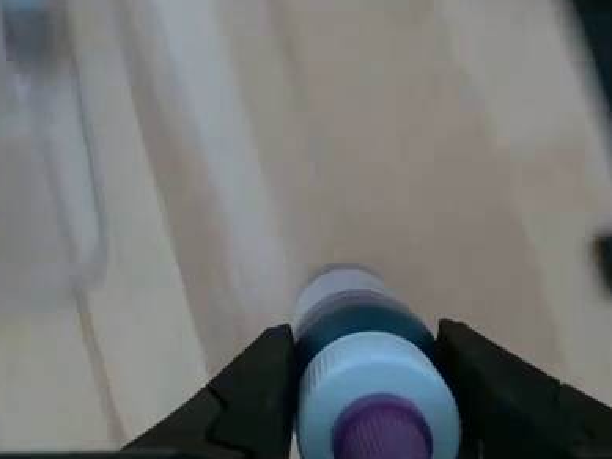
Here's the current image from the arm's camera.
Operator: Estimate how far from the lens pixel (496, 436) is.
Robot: It's about 7.4 centimetres away.
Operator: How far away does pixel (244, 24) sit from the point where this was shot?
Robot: Estimated at 21.9 centimetres.
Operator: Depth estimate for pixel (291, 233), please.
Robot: It's about 20.8 centimetres away.
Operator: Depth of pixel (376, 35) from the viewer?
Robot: 21.4 centimetres, roughly.
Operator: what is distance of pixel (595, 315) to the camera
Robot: Estimated at 19.6 centimetres.
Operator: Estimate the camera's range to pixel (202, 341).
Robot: The camera is 20.7 centimetres from pixel (202, 341).
